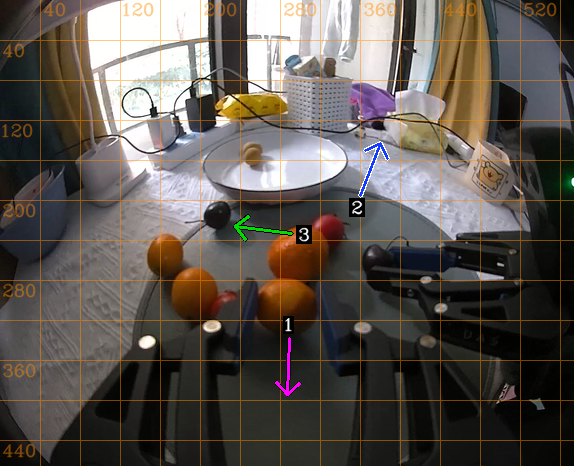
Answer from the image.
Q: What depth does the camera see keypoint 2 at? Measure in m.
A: Around 0.368 m
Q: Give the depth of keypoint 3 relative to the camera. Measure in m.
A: Around 0.209 m
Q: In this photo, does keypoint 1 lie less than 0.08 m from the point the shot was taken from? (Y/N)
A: N
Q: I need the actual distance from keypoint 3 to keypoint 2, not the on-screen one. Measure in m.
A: Around 0.322 m
